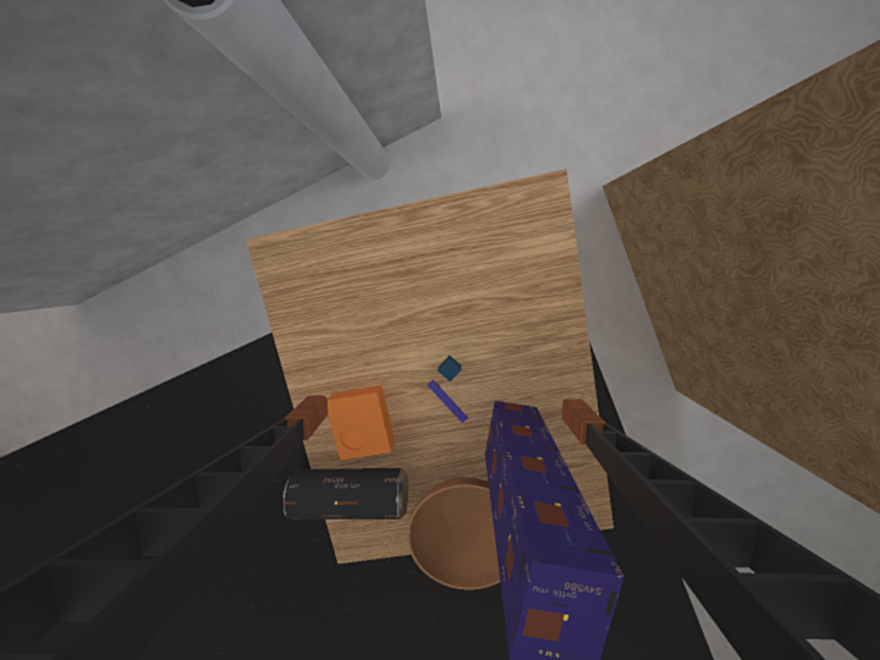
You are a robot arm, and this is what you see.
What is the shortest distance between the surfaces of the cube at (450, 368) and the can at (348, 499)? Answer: 11.8 centimetres.
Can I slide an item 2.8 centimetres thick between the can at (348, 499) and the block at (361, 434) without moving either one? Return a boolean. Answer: False
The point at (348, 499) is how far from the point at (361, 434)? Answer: 6.8 centimetres.
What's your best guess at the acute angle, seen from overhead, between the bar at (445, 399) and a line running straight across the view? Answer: 48°.
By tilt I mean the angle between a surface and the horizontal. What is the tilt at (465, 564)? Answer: 58°.
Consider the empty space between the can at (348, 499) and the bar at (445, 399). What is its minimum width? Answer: 8.6 centimetres.
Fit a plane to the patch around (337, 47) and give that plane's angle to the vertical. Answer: 0°.
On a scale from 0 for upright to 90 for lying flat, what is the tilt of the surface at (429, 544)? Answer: 34°.
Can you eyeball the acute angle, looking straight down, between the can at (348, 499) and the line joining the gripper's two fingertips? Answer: 3°.
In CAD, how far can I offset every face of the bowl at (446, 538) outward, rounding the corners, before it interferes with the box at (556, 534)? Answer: 0.9 centimetres.
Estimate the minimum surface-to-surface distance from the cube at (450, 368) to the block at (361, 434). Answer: 6.9 centimetres.
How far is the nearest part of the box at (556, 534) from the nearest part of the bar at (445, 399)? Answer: 2.7 centimetres.
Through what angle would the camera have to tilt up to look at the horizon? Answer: 79°.
